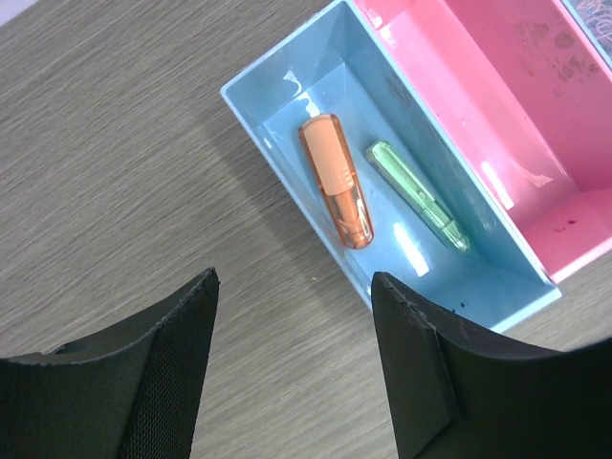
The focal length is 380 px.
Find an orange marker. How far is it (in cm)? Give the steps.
Location: (321, 136)
Opposite edges: (315, 117), (359, 248)
Span in the image = √((359 - 315)² + (248 - 117)²) = 138 px
Real span ≈ 8.4 cm
Distance from the camera = focal length · real span / span in the image = 380 · 8.4 / 138 = 23.1 cm
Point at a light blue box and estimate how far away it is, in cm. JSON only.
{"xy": [330, 67], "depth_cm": 23.4}
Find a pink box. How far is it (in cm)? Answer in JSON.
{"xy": [513, 80], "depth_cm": 22.4}
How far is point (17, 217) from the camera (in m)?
0.264
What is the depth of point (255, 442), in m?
0.254
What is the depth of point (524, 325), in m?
0.239
